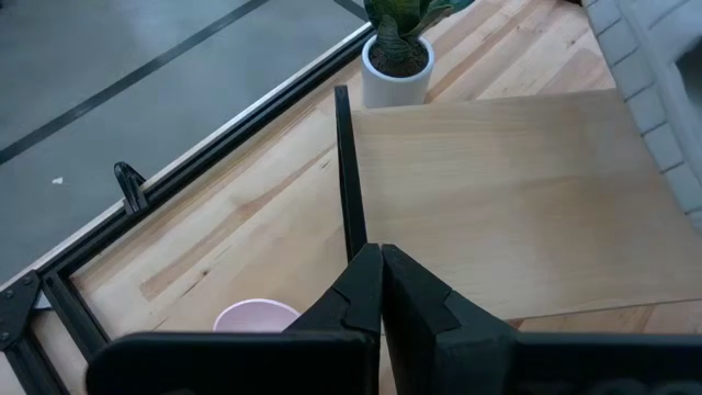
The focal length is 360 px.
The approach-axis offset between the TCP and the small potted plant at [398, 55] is 38 cm.
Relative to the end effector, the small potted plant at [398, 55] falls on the right.
